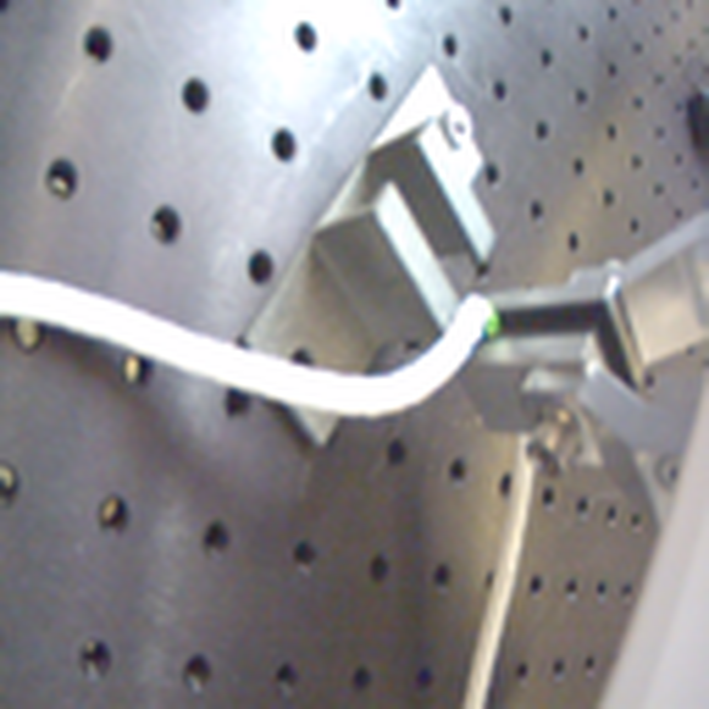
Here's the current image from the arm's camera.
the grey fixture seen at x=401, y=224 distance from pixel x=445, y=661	10.4 cm
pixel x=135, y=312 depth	10.6 cm
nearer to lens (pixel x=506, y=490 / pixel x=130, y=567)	pixel x=130, y=567
